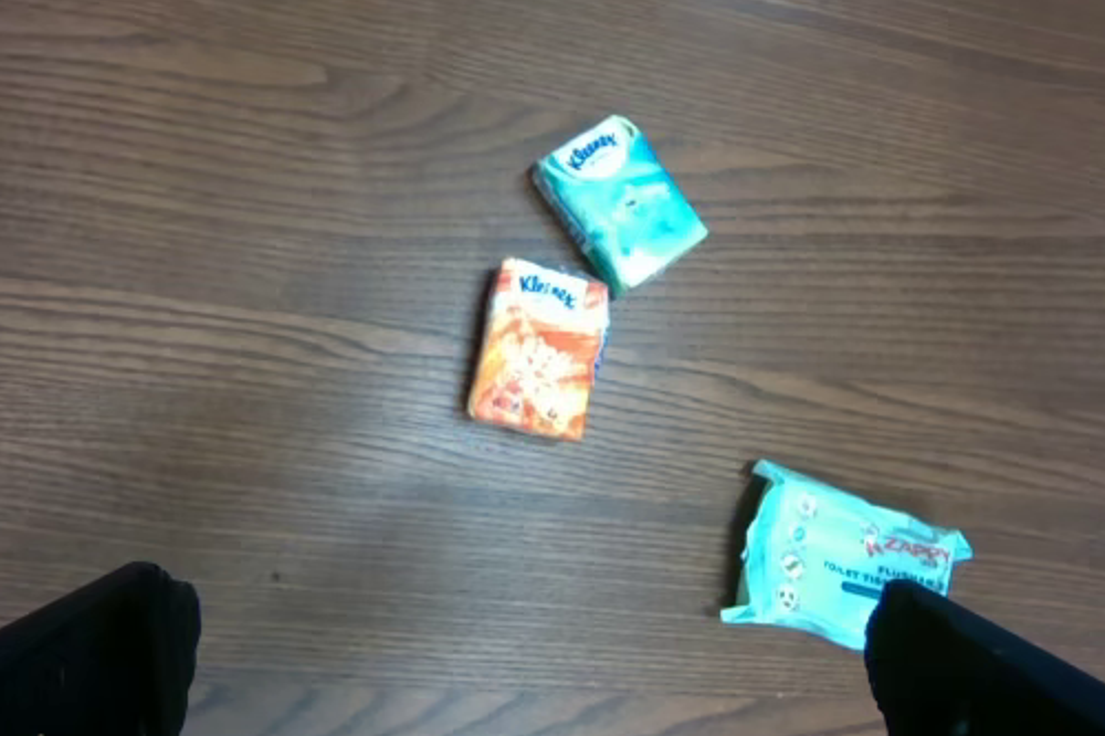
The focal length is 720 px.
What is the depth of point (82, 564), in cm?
29.4
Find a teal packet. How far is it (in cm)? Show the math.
Pixel: (829, 544)
Opposite edges: (833, 640), (865, 500)
Apparent size = √((865 − 833)² + (640 − 500)²) = 144 px
Actual size ≈ 6.9 cm
Depth = focal length × actual size ÷ apparent size = 720 × 6.9 ÷ 144 = 34.5 cm
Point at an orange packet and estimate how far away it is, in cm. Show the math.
Pixel: (546, 328)
Opposite edges: (524, 429), (557, 273)
Apparent size = √((557 − 524)² + (429 − 273)²) = 159 px
Actual size ≈ 7.1 cm
Depth = focal length × actual size ÷ apparent size = 720 × 7.1 ÷ 159 = 32.2 cm
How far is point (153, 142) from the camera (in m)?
0.320
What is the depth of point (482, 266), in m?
0.347
